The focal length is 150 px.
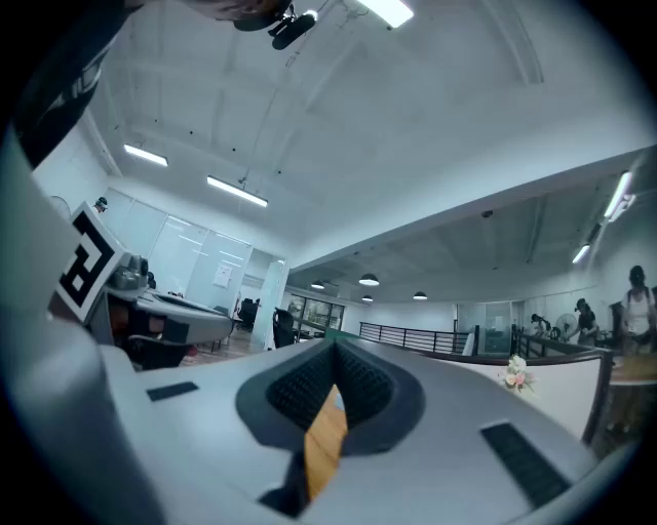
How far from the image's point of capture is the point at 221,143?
2124 millimetres

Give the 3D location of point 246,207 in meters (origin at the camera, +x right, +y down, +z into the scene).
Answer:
(-2.205, -1.301, 3.420)

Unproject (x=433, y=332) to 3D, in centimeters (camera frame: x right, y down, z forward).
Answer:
(369.8, 275.8, 491.6)

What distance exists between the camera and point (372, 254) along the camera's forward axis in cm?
528.0

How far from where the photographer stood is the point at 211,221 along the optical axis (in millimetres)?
3005

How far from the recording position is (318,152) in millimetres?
2440

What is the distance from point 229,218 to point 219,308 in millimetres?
2105

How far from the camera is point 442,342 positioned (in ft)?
15.150

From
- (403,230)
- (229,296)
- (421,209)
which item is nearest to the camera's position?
(421,209)

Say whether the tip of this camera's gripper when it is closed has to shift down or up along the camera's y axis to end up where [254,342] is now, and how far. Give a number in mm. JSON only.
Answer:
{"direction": "down", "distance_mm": 2152}

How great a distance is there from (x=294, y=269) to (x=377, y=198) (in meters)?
2.696

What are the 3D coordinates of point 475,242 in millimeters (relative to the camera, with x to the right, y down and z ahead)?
(3875, -478, 3375)

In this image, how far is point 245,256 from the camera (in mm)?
3369

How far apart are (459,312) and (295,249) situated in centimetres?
614.5

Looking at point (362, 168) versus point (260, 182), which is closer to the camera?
point (362, 168)

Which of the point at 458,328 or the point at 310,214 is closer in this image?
the point at 310,214

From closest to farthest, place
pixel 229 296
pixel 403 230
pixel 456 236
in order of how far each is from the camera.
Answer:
1. pixel 403 230
2. pixel 229 296
3. pixel 456 236

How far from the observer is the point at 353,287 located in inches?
261.25

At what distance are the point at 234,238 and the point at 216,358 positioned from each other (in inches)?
101.50

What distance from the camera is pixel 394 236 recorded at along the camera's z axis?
1.697 meters

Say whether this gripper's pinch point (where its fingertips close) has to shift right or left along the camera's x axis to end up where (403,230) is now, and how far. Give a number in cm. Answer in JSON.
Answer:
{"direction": "right", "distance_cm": 74.0}

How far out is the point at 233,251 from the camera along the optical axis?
126.97 inches

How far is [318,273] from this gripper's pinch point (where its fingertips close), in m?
6.258

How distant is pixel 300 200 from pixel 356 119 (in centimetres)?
221.8

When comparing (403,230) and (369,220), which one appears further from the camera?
(369,220)

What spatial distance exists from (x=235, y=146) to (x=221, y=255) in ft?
7.677

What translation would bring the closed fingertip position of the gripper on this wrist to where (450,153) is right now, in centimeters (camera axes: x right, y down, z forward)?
(121.3, -117.7, 109.6)
